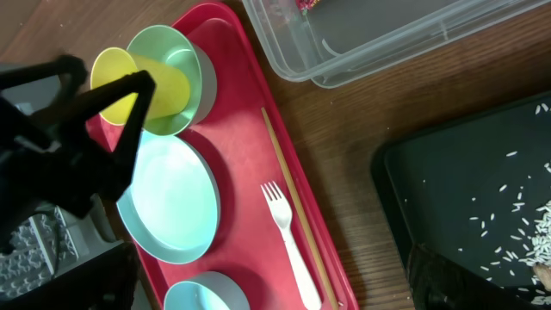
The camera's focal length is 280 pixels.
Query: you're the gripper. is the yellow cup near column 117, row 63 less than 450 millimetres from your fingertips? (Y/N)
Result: Y
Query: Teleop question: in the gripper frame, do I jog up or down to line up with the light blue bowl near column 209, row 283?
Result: down
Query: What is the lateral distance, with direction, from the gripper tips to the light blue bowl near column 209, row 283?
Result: 0.079 metres left
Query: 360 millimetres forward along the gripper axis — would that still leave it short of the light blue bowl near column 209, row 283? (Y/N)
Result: N
